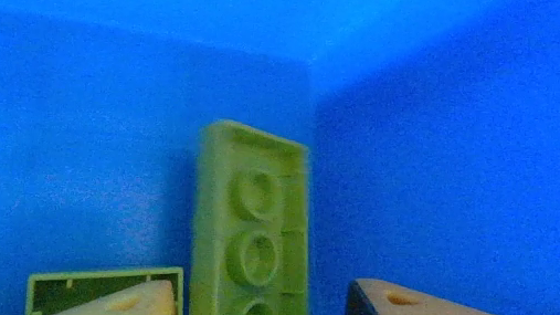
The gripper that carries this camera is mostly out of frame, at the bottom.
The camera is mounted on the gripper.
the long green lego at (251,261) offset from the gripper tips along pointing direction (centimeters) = 1
